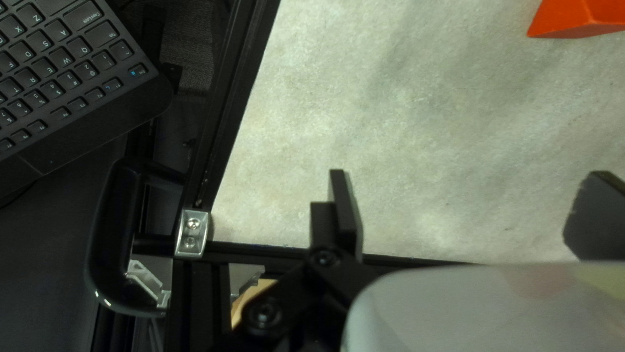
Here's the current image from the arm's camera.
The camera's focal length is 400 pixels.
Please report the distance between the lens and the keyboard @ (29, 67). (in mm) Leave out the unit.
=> 342
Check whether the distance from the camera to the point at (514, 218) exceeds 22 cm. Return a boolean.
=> true
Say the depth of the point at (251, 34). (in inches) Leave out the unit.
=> 8.2
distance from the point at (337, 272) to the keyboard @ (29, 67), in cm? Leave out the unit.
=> 37.0
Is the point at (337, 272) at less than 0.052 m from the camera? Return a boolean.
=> false
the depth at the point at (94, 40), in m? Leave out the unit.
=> 0.339
